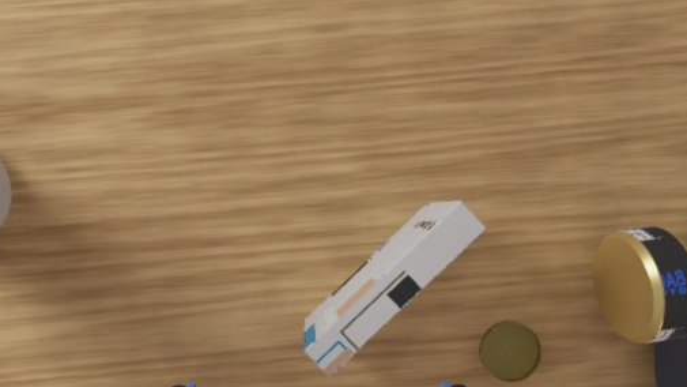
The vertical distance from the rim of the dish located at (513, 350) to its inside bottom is 0.006 m.
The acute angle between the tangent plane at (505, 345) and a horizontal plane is 0°.
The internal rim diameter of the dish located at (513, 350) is 0.049 m.
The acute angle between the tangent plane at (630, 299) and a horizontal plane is 90°.
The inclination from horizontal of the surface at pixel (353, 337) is 0°.
